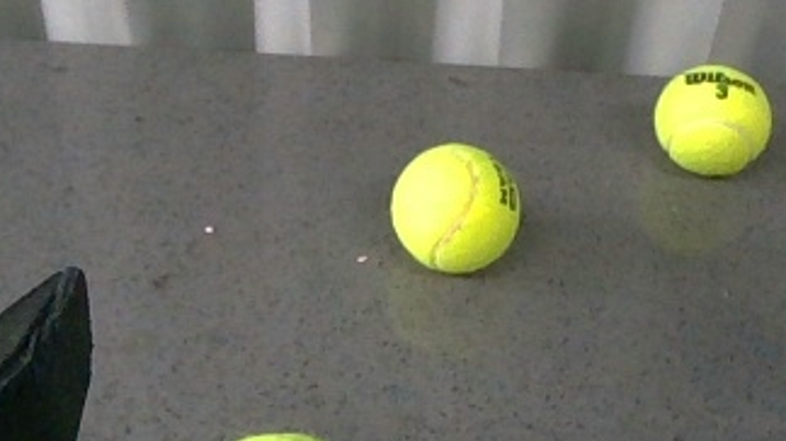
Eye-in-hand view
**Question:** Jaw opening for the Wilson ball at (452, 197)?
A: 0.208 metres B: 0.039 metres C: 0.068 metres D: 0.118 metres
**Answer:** C: 0.068 metres

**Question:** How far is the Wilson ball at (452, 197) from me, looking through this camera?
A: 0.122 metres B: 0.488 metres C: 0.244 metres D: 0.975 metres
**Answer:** B: 0.488 metres

